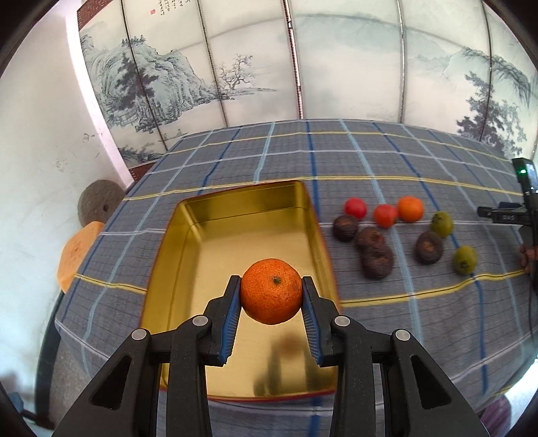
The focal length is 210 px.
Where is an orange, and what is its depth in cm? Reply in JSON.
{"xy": [271, 287], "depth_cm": 9.6}
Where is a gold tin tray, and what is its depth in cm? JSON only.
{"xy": [217, 234], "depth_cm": 28.2}
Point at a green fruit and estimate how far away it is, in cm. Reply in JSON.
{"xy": [441, 222], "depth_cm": 20.2}
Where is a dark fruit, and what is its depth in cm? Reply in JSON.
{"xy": [428, 248], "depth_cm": 18.9}
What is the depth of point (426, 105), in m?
0.629
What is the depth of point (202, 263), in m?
0.252
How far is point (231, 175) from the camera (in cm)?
38.5
